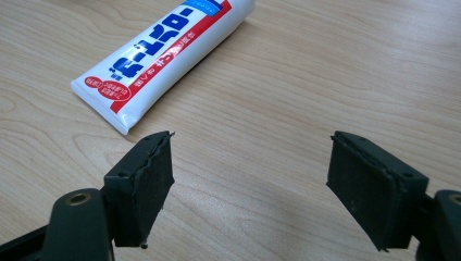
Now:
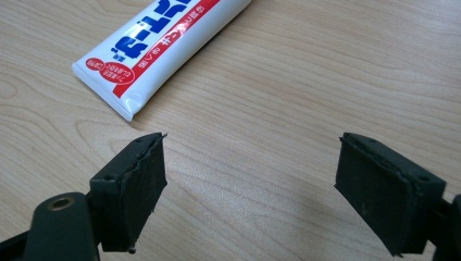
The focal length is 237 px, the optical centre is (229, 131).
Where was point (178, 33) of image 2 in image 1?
[171, 55]
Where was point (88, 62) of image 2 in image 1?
[87, 80]
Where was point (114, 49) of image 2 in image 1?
[112, 69]
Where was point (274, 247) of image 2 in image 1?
[257, 247]
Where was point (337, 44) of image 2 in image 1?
[313, 66]
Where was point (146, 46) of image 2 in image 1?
[141, 67]
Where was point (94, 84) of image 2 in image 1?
[92, 100]
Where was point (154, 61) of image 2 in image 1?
[149, 80]
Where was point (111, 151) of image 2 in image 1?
[107, 162]
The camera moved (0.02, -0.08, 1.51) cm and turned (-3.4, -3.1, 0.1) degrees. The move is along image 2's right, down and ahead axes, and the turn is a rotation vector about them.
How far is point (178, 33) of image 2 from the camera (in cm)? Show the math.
Same point in image 1: (171, 55)
Lens distortion: small
Without the rotation = (171, 55) rotated by (3.4, 3.1, -0.1) degrees = (183, 40)
Parallax in y = 40 - 33 = 7 px, too small to triangulate
Depth by eye: about 14.3 cm
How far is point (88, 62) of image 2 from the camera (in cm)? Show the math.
Same point in image 1: (87, 80)
Lens distortion: small
Without the rotation = (87, 80) rotated by (3.4, 3.1, -0.1) degrees = (102, 67)
Parallax in x = 102 - 88 = 14 px
Pixels from centre = 102 - 229 = -127 px
Depth = (focal length * move right - pixels from centre * move ahead) / parallax = (237 * 0.02 - (-127) * 1.51) / 14 = (4.74 - (-191.77)) / 14 = 196.51 / 14 = 14.0 cm
